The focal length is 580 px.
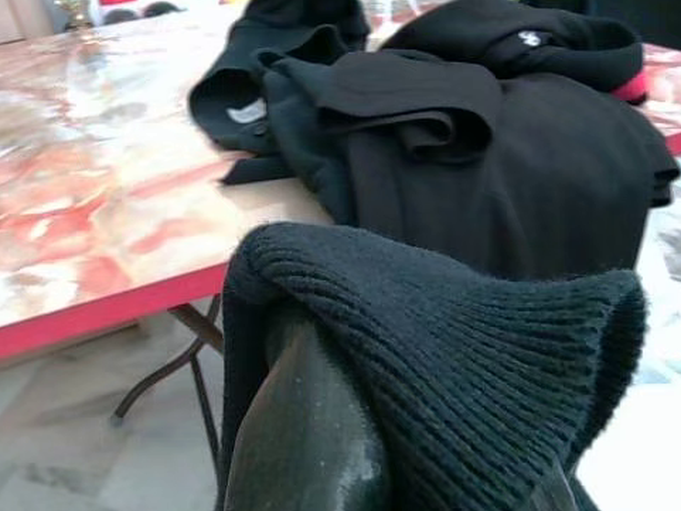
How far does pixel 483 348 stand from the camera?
0.206 ft

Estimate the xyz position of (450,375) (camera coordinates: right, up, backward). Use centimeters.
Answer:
(1.2, -1.3, -6.1)

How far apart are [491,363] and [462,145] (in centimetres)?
25.4

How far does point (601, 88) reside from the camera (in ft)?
1.33

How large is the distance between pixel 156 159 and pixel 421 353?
0.41m

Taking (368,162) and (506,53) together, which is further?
(506,53)

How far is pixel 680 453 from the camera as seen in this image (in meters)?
0.98

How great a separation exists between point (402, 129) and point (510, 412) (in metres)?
0.25

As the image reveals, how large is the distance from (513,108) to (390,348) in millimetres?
318

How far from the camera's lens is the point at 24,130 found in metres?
0.52

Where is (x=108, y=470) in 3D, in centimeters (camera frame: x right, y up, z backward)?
(-43.2, -40.1, -105.3)

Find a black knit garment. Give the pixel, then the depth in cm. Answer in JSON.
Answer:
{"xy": [439, 330], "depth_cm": 6.5}

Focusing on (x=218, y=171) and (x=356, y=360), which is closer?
(x=356, y=360)

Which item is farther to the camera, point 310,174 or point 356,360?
point 310,174

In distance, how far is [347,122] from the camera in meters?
0.31

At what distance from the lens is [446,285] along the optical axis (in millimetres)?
73

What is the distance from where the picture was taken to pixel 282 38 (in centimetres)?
50.1

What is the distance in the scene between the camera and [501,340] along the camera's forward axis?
0.06m
